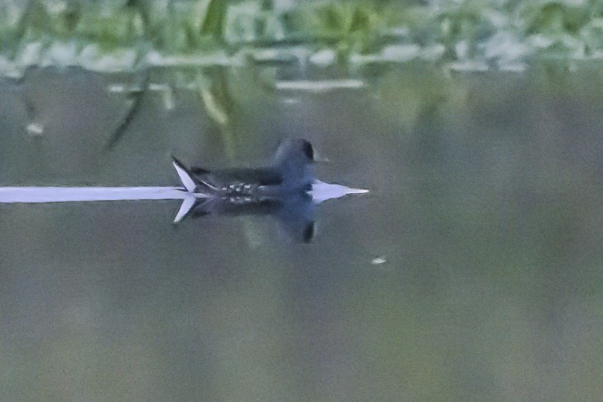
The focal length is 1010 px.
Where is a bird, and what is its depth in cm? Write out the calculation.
Location: (250, 184)
Endpoints: (184, 200), (313, 171)
Size in the image = sqrt((313 - 184)**2 + (200 - 171)**2) = 132 px
Physical size ~ 25.0 cm
Distance = focal length * physical size / size in the image = 1010 * 25.0 / 132 = 191.3 cm
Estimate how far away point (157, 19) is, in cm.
196.3
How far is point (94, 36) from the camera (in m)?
1.962
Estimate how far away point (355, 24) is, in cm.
197.9
